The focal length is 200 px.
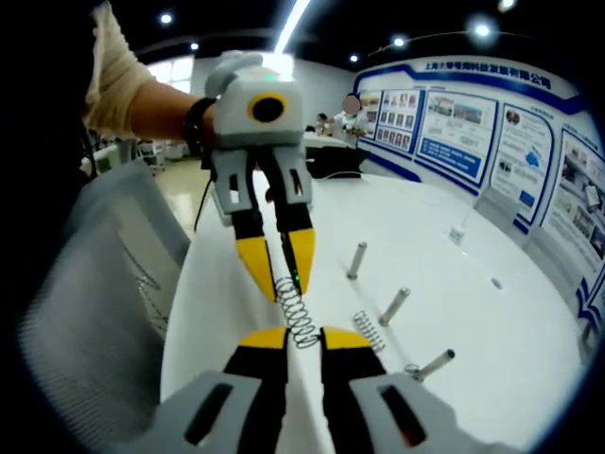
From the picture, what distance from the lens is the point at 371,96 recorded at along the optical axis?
3225 millimetres

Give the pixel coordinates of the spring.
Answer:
[294,309]

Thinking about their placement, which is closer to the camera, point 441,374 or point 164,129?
point 441,374

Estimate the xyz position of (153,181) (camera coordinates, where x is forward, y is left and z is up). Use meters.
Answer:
(0.221, 0.222, 0.077)

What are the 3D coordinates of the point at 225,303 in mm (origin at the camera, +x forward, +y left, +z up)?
(206, 92, -79)

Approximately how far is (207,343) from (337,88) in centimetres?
512.2

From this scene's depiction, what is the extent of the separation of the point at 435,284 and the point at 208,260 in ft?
1.177

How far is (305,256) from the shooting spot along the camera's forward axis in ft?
0.462

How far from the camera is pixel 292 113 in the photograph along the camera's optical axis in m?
0.126

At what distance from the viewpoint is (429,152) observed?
85.11 inches

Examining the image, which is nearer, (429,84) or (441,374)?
(441,374)

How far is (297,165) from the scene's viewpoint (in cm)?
16.1

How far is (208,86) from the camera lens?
11.3cm

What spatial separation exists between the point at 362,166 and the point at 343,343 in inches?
166.60

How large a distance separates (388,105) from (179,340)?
3.909 meters

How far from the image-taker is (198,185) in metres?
2.559

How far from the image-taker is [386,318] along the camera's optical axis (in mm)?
203

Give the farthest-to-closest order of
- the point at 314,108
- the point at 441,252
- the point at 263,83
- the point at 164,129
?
1. the point at 314,108
2. the point at 441,252
3. the point at 164,129
4. the point at 263,83
